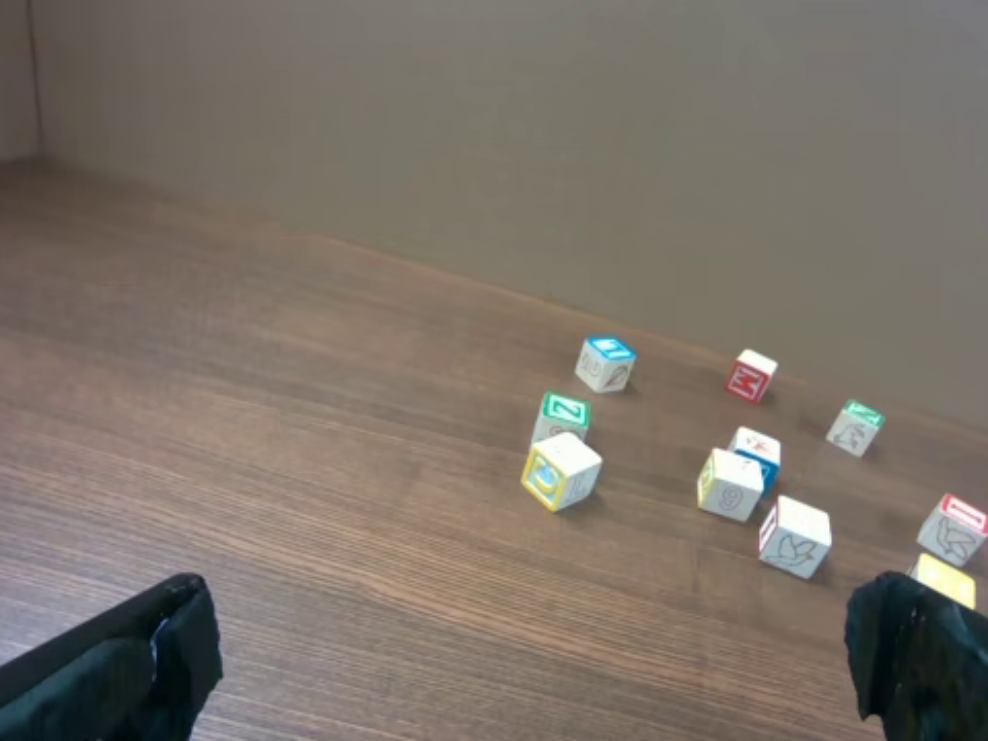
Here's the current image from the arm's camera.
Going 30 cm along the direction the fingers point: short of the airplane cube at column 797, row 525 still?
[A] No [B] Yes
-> [A]
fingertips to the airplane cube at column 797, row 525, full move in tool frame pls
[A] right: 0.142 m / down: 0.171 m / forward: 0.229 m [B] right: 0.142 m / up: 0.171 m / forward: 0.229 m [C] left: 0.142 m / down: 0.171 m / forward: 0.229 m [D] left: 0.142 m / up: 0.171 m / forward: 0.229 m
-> [A]
